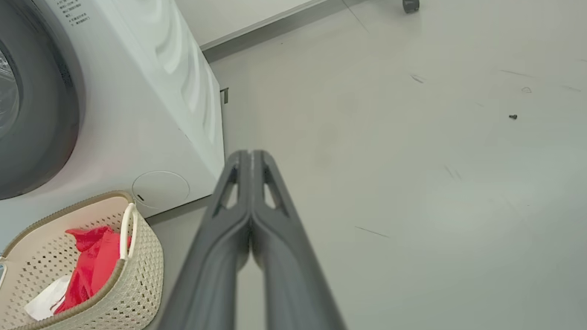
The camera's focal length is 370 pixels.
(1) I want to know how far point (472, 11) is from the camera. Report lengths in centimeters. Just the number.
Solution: 90.5
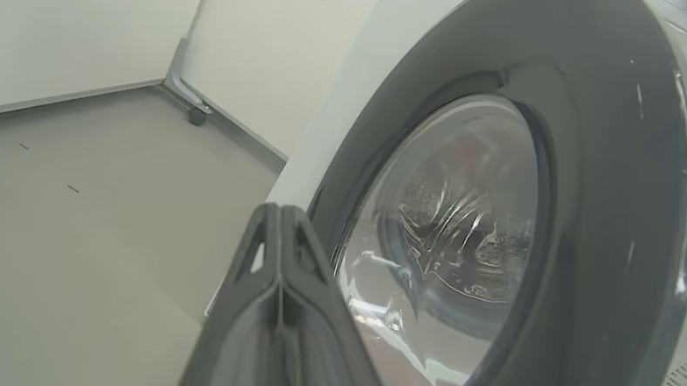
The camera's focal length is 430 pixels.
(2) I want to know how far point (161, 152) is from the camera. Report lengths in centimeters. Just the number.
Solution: 97.2
